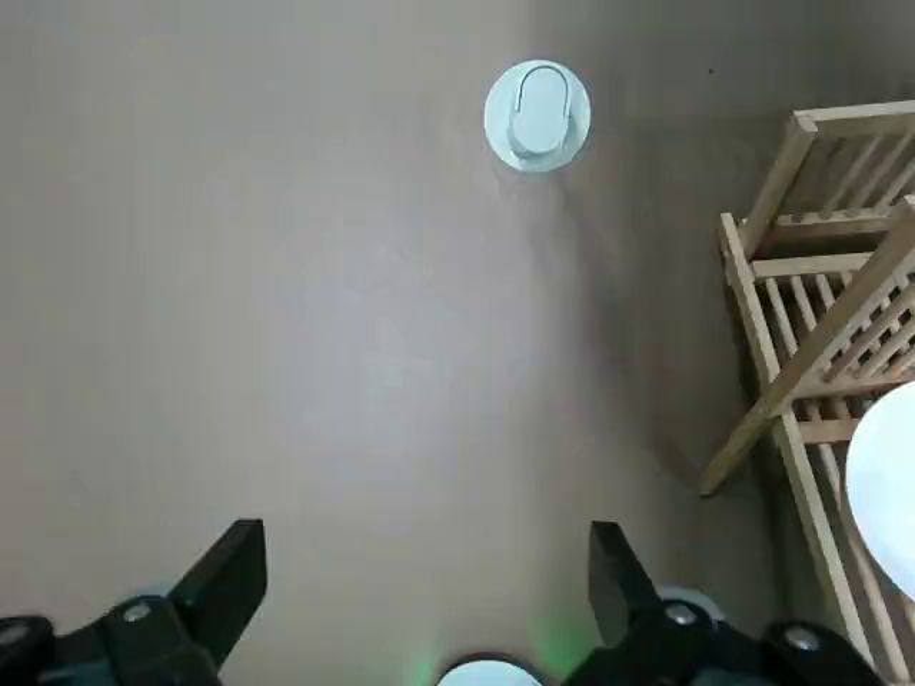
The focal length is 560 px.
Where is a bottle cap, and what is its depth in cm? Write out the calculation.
Position in the image: (535, 115)
Edges: (537, 60), (537, 172)
Apparent size = 172 - 60 = 112 px
Actual size ~ 6.0 cm
Depth = focal length * actual size / apparent size = 560 * 6.0 / 112 = 30.0 cm
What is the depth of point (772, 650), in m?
0.090
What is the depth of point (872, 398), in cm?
44.2
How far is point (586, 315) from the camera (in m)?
0.565
